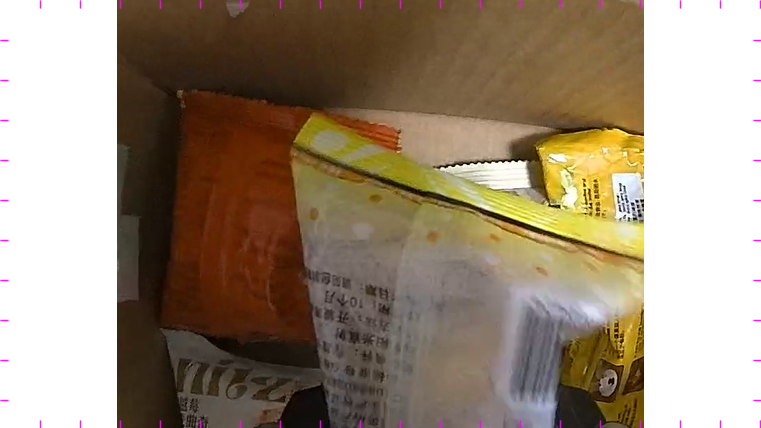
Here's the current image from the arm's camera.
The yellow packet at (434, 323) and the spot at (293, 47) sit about 8.1 cm from each other.
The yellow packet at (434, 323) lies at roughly 8.1 cm from the camera.
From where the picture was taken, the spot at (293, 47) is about 11.0 cm away.
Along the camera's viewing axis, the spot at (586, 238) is 8.6 cm out.
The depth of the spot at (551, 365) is 7.8 cm.
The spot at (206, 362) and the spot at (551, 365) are 12.8 cm apart.
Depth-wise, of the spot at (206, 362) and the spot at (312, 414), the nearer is the spot at (312, 414).
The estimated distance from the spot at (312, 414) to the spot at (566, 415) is 5.4 cm.
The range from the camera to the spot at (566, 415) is 7.7 cm.
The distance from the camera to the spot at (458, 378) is 7.9 cm.
